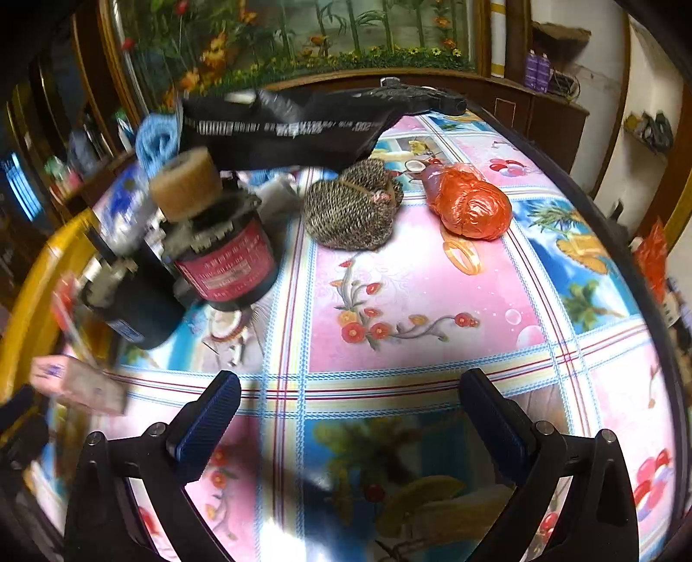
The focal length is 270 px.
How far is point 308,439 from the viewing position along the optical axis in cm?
11.2

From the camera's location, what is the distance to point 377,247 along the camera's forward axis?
179 millimetres

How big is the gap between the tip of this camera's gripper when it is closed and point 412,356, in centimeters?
3.2

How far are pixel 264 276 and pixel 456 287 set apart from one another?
11.8 cm

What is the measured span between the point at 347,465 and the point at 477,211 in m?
0.166

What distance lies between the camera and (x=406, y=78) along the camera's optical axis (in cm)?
87.1

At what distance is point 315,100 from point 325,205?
0.066 m

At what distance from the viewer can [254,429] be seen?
117 millimetres

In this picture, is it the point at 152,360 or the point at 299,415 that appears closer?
the point at 299,415

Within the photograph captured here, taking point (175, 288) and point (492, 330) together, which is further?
point (175, 288)

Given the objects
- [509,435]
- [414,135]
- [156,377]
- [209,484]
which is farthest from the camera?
[414,135]

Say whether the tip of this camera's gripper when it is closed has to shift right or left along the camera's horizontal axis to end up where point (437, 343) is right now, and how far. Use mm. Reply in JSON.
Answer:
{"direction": "right", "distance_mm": 44}

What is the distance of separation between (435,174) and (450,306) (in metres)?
0.101

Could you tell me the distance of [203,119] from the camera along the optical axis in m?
0.103

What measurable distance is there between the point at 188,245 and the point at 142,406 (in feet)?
0.364

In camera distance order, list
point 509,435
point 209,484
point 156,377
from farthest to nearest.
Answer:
1. point 156,377
2. point 209,484
3. point 509,435

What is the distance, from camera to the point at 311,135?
0.438ft

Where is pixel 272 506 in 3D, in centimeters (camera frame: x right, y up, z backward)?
(-3.6, -9.8, -9.3)

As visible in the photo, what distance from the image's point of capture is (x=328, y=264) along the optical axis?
175 mm

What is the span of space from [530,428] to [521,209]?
0.189 metres

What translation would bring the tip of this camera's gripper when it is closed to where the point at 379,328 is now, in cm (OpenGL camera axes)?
(1.5, 2.0, -1.4)

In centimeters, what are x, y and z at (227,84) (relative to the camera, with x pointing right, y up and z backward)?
(-58.9, 102.9, -88.0)

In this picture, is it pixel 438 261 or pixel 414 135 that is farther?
pixel 414 135

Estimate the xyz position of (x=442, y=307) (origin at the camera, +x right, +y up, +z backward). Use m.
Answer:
(0.052, -0.005, -0.145)

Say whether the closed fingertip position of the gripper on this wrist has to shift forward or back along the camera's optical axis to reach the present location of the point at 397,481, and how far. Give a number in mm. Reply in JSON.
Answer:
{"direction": "back", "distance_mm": 33}

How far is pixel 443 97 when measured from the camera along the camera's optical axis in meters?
0.324

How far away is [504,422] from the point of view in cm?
7.0
